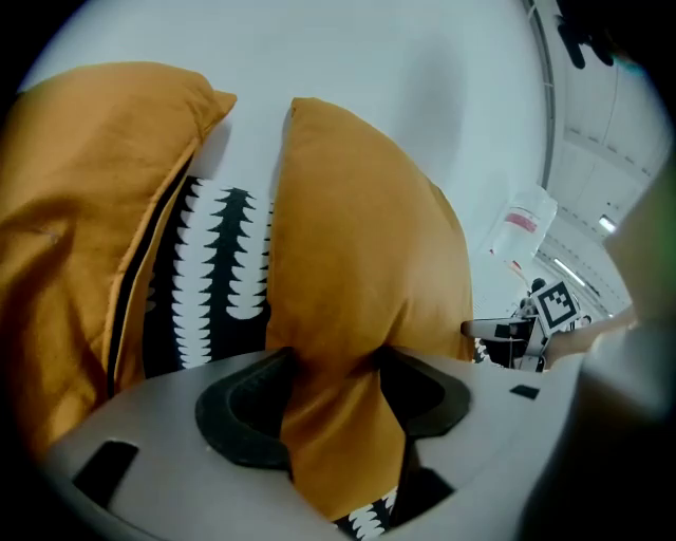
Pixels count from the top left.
Looking at the spot at pixel 237,160 and the spot at pixel 451,190, the one further back is the spot at pixel 451,190.
From the lens, the spot at pixel 480,266 is about 0.685 m away.
Between the spot at pixel 480,265 and the spot at pixel 485,328, the more distant from the lens is the spot at pixel 480,265.
The spot at pixel 242,256 lies at roughly 0.163 m from the camera.
distance from the spot at pixel 470,216 to the spot at pixel 485,328 is roughly 0.504 m
The camera sees the spot at pixel 470,216 at a depth of 0.507 m.
A straight line from the spot at pixel 237,160 to the spot at pixel 480,266 would be 1.018 m long.
